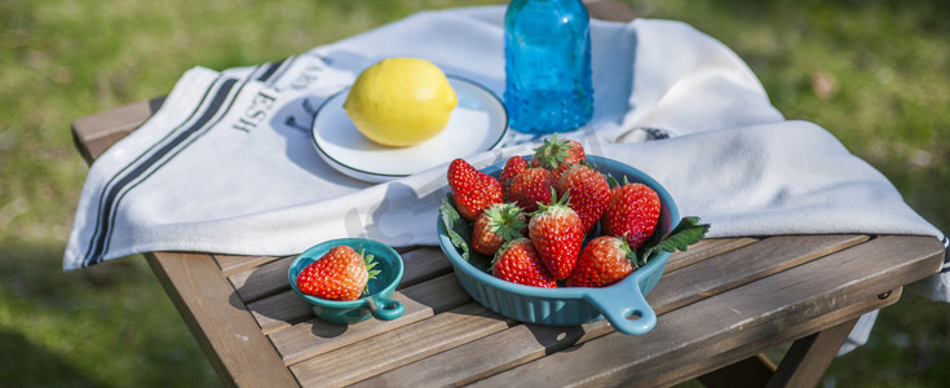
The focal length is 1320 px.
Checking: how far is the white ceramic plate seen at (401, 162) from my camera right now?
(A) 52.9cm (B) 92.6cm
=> (B) 92.6cm
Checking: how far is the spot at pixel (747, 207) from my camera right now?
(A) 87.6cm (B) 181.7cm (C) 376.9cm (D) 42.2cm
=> (A) 87.6cm
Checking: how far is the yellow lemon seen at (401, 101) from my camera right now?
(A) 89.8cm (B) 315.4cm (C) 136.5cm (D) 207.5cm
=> (A) 89.8cm
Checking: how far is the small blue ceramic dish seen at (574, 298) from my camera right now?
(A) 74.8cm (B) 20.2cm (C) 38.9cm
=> (A) 74.8cm
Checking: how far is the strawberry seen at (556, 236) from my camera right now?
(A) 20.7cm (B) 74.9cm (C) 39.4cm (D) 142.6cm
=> (B) 74.9cm
